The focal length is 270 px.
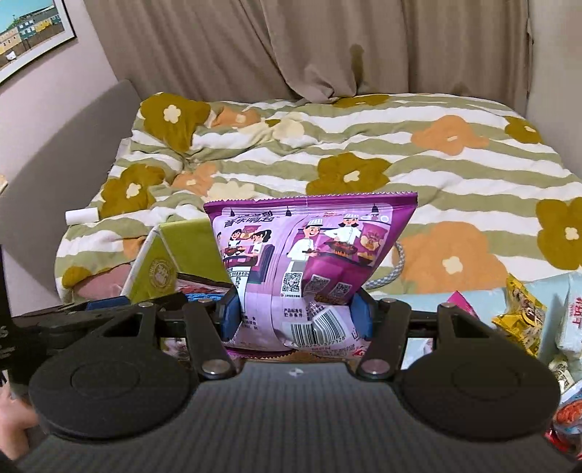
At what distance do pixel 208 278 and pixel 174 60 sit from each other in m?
1.299

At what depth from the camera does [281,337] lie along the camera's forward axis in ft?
0.357

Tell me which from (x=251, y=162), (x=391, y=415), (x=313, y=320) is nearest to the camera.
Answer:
(x=391, y=415)

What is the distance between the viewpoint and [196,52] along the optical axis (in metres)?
1.091

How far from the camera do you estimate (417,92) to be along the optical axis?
3.655ft

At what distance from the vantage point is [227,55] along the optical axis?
3.620 ft

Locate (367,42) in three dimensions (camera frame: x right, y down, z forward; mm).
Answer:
(305, -761, 901)

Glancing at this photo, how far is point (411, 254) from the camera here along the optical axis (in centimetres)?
55.9

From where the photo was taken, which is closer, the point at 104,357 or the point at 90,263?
the point at 104,357

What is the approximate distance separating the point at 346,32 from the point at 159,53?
3.082 ft

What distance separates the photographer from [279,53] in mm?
961

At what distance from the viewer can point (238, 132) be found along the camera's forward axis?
0.972m

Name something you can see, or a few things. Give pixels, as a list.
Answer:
- loose packets [524, 312]
- purple snack bag [309, 262]

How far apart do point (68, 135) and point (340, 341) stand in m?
1.316

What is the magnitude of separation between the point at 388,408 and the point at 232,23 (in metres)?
1.351

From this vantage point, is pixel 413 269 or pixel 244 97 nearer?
pixel 413 269

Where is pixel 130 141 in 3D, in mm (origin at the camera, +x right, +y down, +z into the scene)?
(-772, -402, 1068)

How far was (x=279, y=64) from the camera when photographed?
991 mm
